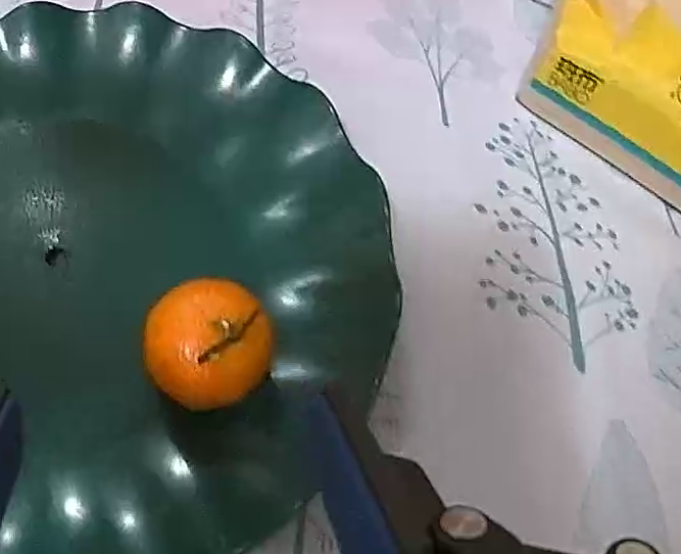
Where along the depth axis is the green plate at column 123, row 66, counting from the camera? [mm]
244mm

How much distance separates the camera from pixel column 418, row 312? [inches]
9.4in

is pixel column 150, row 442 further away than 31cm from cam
No

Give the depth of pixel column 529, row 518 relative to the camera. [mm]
212mm

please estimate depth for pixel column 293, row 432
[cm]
18.8cm

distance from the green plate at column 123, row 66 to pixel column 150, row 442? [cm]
15.8cm

